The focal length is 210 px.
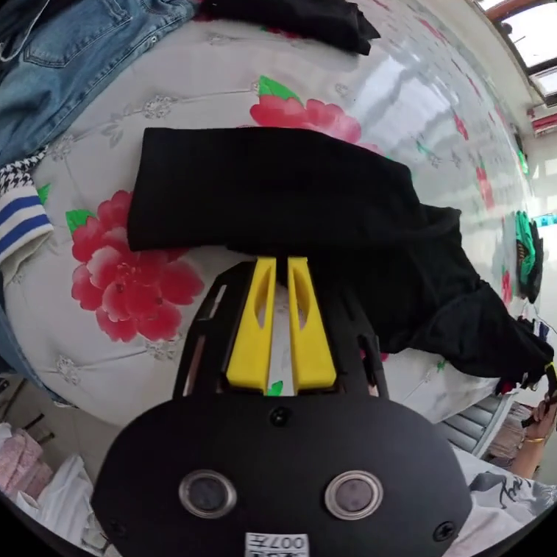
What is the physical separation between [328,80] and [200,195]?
0.828ft

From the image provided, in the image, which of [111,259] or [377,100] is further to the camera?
[377,100]

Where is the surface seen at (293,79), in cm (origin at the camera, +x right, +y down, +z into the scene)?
(1.7, -25.8, 18.9)

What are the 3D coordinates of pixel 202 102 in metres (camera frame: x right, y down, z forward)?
(-0.086, -0.188, 0.164)

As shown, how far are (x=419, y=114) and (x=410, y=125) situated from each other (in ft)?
0.219

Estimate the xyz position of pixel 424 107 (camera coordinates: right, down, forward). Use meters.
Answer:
(0.312, -0.354, 0.269)

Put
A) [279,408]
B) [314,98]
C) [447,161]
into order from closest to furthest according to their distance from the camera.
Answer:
[279,408] < [314,98] < [447,161]

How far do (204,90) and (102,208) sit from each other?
0.168m

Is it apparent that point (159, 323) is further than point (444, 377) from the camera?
No

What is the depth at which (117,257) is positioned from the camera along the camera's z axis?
15.7 cm

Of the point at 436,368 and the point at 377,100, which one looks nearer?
the point at 377,100

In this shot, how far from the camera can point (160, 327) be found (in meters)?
0.172

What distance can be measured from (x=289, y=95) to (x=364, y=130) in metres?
0.114

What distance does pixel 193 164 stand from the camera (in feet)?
0.556

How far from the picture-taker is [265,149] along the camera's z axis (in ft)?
0.592

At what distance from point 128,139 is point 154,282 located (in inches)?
5.94

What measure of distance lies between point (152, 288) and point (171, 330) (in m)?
0.042

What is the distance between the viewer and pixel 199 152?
6.71 inches

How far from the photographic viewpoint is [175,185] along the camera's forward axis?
6.53 inches

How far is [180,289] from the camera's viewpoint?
176 mm

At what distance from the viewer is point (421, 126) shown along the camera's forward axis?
26.1 cm

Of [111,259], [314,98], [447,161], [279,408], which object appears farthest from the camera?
[447,161]

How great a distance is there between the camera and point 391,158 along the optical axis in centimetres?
23.7
